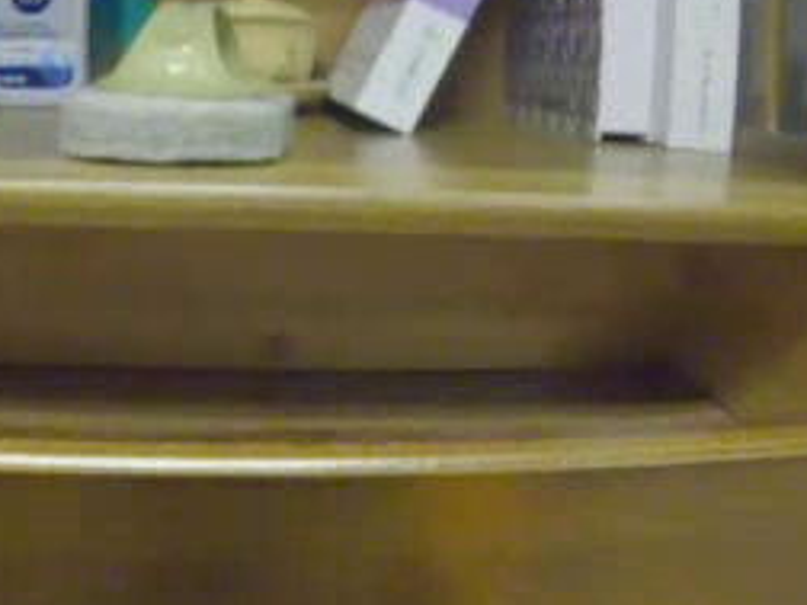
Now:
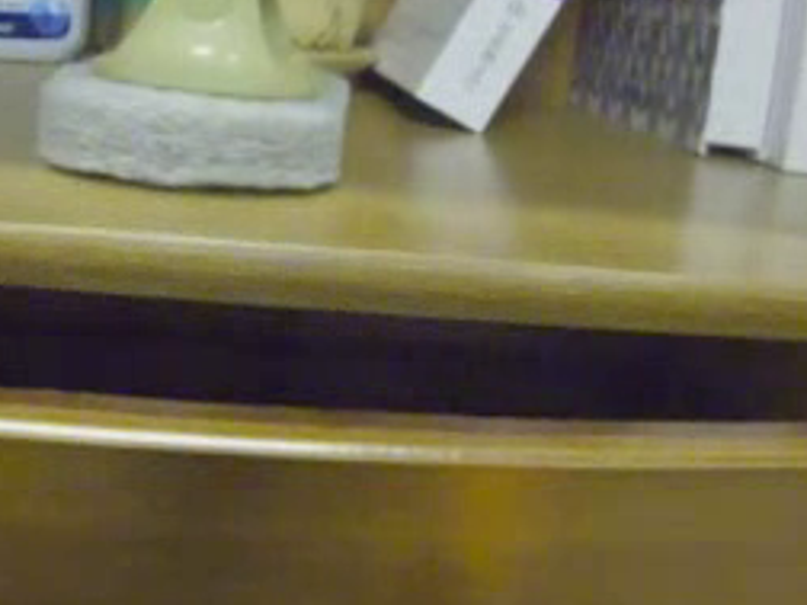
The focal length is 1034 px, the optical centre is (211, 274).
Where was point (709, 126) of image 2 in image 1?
[601, 117]
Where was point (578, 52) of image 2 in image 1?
[505, 71]
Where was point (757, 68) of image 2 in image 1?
[639, 67]
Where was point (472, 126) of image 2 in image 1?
[402, 128]
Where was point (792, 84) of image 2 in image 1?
[670, 78]
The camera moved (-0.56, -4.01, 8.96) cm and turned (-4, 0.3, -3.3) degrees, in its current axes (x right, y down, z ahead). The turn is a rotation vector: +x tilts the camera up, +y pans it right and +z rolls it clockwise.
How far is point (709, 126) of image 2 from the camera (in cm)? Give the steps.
Same point in image 1: (601, 117)
Lens distortion: too large to triangulate
Depth ≈ 36.6 cm
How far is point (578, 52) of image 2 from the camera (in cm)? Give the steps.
Same point in image 1: (505, 71)
Lens distortion: too large to triangulate
Depth ≈ 50.5 cm
